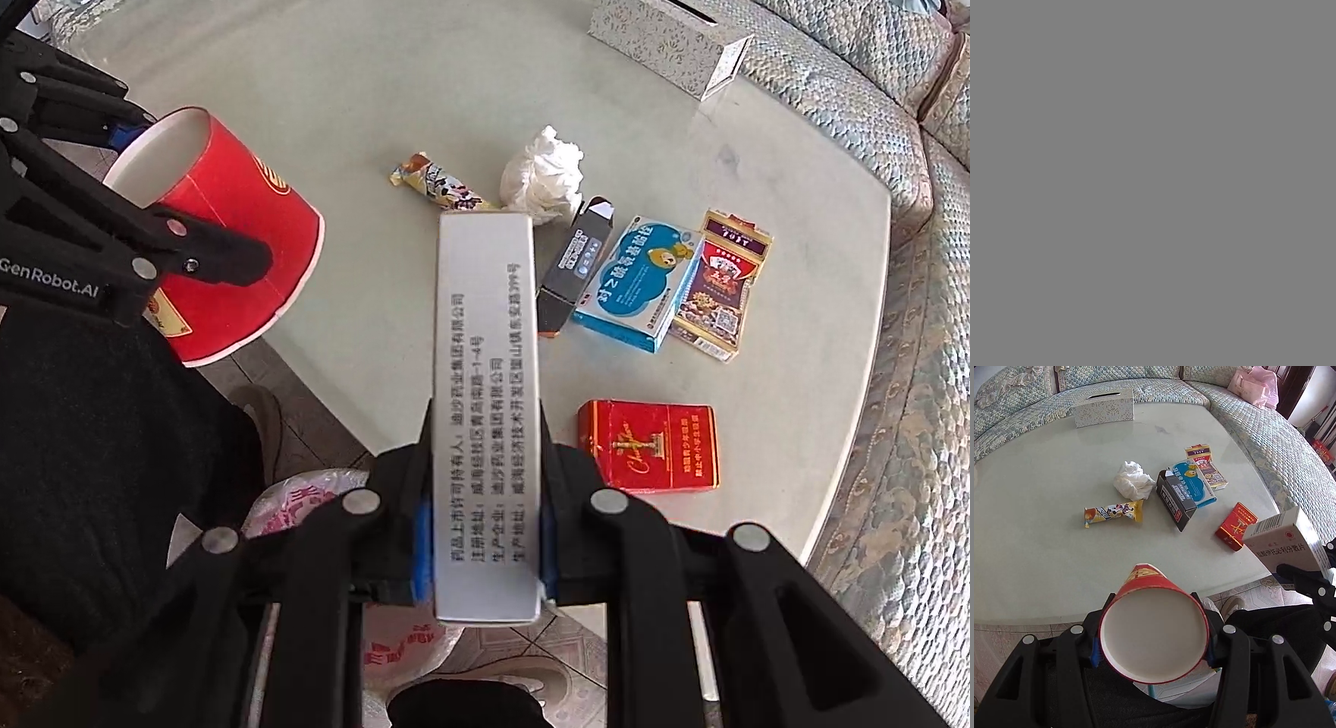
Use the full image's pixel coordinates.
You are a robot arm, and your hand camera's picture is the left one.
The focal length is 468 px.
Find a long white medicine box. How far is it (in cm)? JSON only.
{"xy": [486, 420], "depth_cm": 8.3}
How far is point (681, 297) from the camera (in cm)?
31.1
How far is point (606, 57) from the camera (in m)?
0.524
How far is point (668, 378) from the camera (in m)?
0.310
